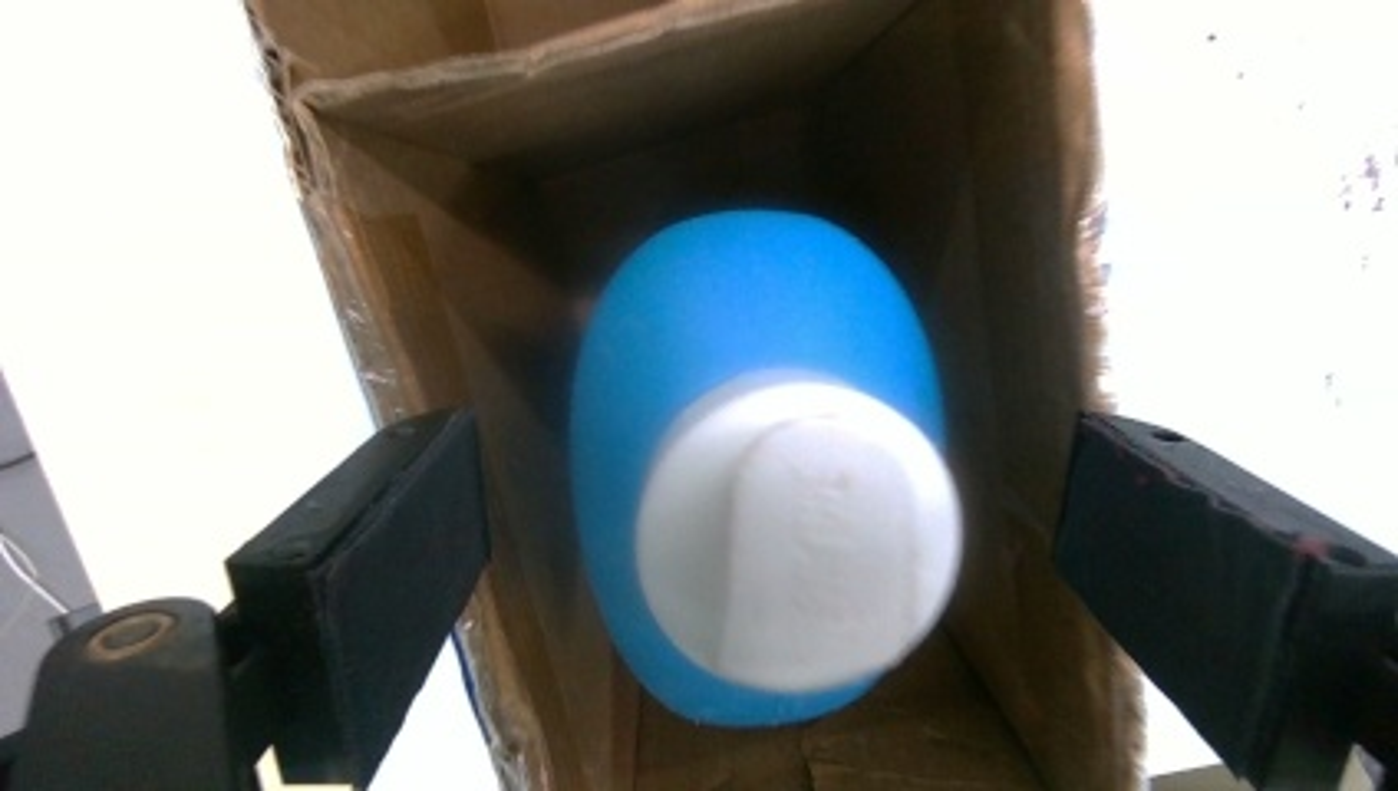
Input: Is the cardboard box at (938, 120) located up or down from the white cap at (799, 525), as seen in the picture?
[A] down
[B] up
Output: [B]
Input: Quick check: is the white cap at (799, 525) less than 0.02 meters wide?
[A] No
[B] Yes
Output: [A]
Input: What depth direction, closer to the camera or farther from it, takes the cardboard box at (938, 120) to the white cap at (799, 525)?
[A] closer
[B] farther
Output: [A]
